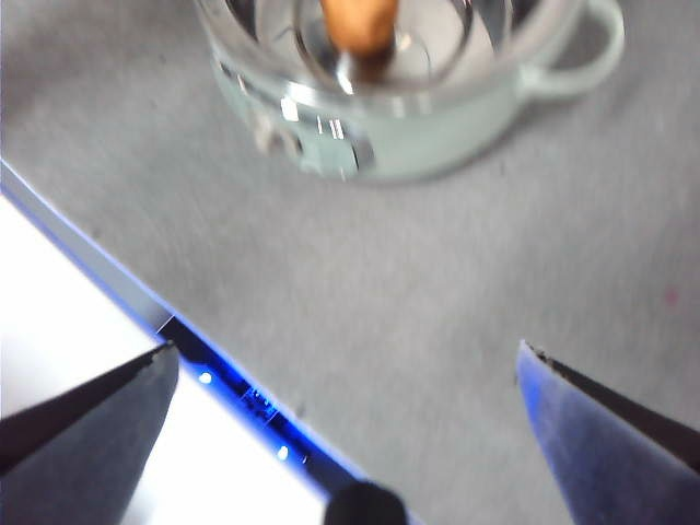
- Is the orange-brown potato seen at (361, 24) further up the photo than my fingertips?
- Yes
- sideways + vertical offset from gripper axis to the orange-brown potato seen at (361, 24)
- Right: 0.1 in / up: 3.9 in
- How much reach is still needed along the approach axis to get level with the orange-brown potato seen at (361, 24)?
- 9.7 in
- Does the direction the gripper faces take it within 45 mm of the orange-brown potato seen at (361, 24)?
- No
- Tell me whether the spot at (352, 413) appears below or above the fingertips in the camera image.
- Below
